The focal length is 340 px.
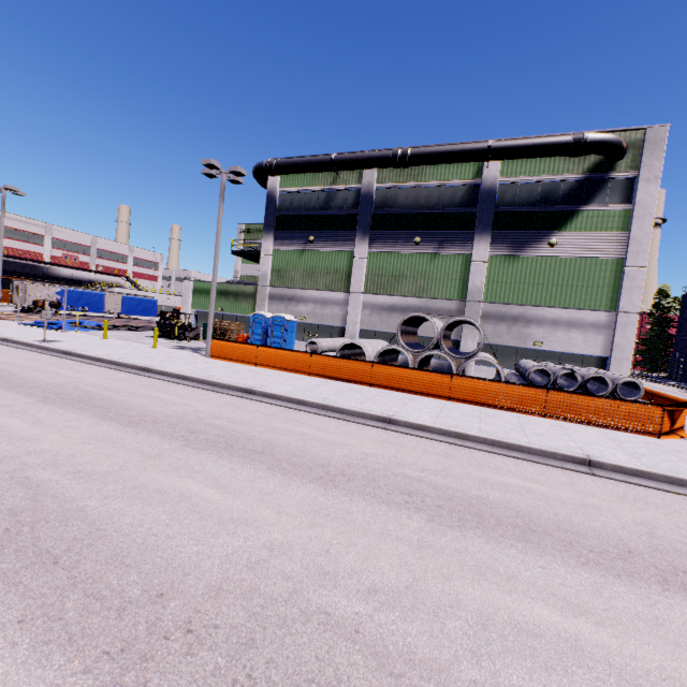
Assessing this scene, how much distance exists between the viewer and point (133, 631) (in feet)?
9.77

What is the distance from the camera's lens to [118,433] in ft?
24.2

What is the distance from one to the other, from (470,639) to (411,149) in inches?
945

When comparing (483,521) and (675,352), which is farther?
(675,352)

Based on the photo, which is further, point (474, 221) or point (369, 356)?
point (474, 221)

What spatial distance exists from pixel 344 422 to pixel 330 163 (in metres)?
20.2

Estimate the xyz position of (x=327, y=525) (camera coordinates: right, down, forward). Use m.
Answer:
(-0.22, 2.57, 4.86)

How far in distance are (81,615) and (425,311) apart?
2202 centimetres

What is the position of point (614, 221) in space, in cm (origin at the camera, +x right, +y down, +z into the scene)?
(1519, -683, 1925)

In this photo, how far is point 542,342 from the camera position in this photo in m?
20.4

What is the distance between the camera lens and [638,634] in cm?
354

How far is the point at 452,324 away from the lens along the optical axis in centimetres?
1798

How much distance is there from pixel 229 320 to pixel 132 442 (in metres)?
23.4

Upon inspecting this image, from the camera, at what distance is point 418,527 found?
5.05 m

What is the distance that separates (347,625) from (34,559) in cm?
336

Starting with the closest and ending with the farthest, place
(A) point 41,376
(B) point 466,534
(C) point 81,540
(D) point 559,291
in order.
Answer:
1. (C) point 81,540
2. (B) point 466,534
3. (A) point 41,376
4. (D) point 559,291

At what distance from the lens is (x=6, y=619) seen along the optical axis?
2.96 m

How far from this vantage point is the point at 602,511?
6223 millimetres

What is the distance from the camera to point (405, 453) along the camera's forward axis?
8.05m

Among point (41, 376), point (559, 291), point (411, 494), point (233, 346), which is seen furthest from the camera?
point (559, 291)

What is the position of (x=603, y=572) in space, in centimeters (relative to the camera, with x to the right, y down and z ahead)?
(340, 299, 449)

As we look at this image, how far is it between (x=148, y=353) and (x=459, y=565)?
694 inches

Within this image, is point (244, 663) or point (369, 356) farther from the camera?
point (369, 356)
